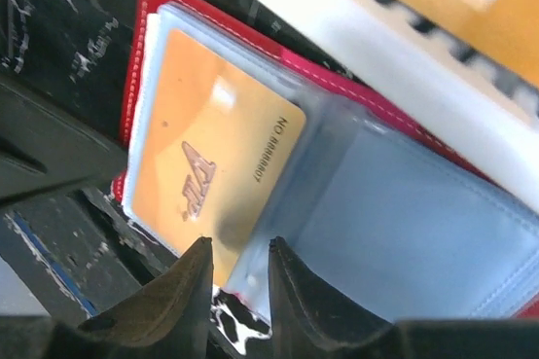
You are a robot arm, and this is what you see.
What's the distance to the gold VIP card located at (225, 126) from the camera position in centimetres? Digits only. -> 13.8
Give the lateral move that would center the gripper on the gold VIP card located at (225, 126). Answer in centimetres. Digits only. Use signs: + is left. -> 0.4
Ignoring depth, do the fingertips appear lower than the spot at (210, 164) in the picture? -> yes
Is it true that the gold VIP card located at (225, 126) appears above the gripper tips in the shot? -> yes
